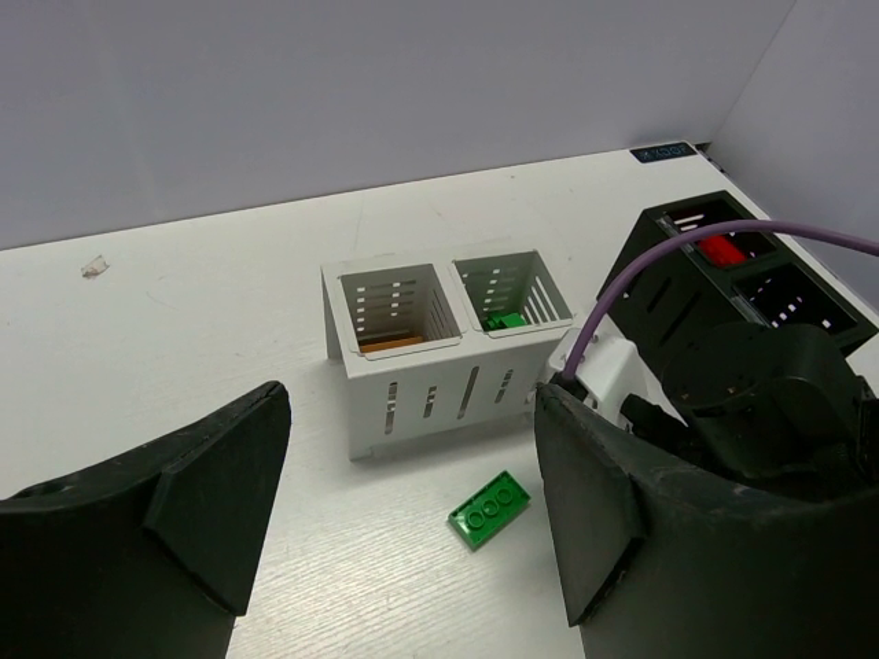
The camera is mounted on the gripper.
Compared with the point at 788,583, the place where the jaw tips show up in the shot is higher.
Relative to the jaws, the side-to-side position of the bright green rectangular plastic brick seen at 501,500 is 6.4 centimeters right.
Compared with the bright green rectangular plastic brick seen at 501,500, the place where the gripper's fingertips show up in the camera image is higher.
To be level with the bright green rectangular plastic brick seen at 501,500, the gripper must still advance 9.3 centimeters.
